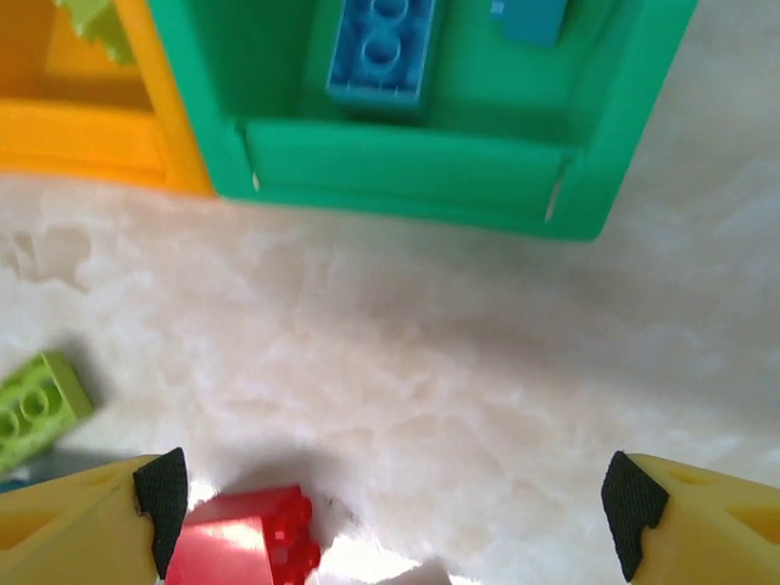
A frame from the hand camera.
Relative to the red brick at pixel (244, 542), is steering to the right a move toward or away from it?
Away from.
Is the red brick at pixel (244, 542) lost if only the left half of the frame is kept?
No.
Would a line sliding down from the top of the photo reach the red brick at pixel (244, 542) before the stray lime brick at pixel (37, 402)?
No.
